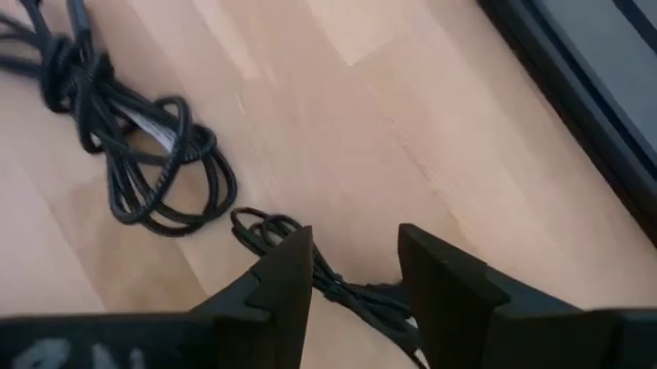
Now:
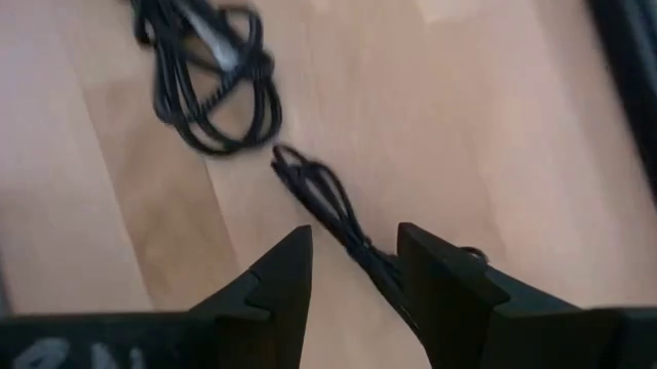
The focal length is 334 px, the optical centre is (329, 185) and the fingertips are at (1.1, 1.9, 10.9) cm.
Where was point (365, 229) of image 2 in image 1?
[333, 268]
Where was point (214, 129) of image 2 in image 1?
[173, 211]
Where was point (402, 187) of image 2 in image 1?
[363, 220]
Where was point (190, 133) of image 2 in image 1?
[153, 221]
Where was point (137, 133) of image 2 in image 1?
[106, 232]
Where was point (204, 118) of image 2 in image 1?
[160, 204]
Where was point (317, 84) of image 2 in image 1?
[262, 146]
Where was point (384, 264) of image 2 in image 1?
[360, 298]
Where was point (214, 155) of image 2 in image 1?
[180, 234]
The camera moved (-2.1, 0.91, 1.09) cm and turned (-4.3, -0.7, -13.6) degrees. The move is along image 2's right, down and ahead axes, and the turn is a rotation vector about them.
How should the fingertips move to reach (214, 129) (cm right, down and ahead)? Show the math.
Match in image 1: (173, 211)
Lens distortion: small
Corrected for the turn = (173, 211) rotated by (4.3, 0.7, 13.6) degrees = (179, 149)
Parallax in x = 179 - 214 = -35 px
Pixels from centre = 179 - 329 = -150 px
Depth = (focal length * move right - pixels from centre * move ahead) / parallax = (334 * (-2.1) - (-150) * 1.09) / (-35) = (-701.4 - (-163.5)) / (-35) = -537.9 / (-35) = 15.4 cm
Right of the camera = (x - centre x) * depth / focal length = (214 - 329) * 15.4 / 334 = -5.3 cm
Down from the camera = (y - centre y) * depth / focal length = (129 - 185) * 15.4 / 334 = -2.6 cm
Offset = (right, down, depth) - fingertips = (-5.3, -2.6, 15.4) - (1.1, 1.9, 10.9) = (-6.4, -4.5, 4.5) cm
Would the fingertips close on that exact spot? no
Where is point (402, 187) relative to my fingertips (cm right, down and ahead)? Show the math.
Match in image 1: (363, 220)
Lens distortion: small
Corrected for the turn = (363, 220) rotated by (4.3, 0.7, 13.6) degrees = (361, 203)
Parallax in x = 361 - 402 = -41 px
Pixels from centre = 361 - 329 = 32 px
Depth = (focal length * move right - pixels from centre * move ahead) / parallax = (334 * (-2.1) - 32 * 1.09) / (-41) = (-701.4 - 34.88) / (-41) = -736.28 / (-41) = 18.0 cm
Right of the camera = (x - centre x) * depth / focal length = (402 - 329) * 18.0 / 334 = 3.9 cm
Down from the camera = (y - centre y) * depth / focal length = (187 - 185) * 18.0 / 334 = 0.1 cm
Offset = (right, down, depth) - fingertips = (3.9, 0.1, 18.0) - (1.1, 1.9, 10.9) = (2.8, -1.8, 7.1) cm
Would the fingertips close on that exact spot? no
